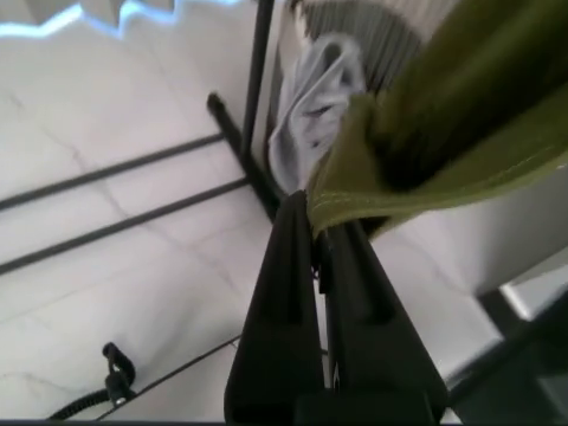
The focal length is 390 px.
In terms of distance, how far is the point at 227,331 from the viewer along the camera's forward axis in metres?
0.78

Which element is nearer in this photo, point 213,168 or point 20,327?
point 20,327

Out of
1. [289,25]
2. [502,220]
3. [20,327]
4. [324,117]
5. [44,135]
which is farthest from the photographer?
[502,220]

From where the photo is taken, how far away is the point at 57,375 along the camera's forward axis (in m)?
0.69

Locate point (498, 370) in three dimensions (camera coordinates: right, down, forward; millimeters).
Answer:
(179, 132, 320)

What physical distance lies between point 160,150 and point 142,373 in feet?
1.65

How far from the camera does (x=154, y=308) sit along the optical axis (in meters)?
0.77

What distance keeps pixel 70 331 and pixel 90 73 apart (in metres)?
0.66

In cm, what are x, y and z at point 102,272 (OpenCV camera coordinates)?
(-37.4, 12.4, 78.4)

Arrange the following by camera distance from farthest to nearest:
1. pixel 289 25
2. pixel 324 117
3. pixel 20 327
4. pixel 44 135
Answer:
pixel 44 135 → pixel 20 327 → pixel 289 25 → pixel 324 117

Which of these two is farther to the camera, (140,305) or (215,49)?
(215,49)

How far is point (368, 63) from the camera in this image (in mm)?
957

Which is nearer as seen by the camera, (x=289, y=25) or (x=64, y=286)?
(x=289, y=25)

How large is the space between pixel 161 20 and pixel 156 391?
3.416 ft

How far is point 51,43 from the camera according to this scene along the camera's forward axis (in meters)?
1.02

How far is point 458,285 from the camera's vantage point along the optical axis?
0.92m

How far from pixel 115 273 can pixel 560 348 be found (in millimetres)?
743

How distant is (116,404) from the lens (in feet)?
1.65

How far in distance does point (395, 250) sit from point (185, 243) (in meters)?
0.49

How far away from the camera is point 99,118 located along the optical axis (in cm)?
94.8

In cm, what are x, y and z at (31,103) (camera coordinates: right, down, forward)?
(-62.2, -27.0, 93.2)

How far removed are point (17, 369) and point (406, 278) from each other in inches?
31.77

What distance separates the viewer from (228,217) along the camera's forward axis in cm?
89.1
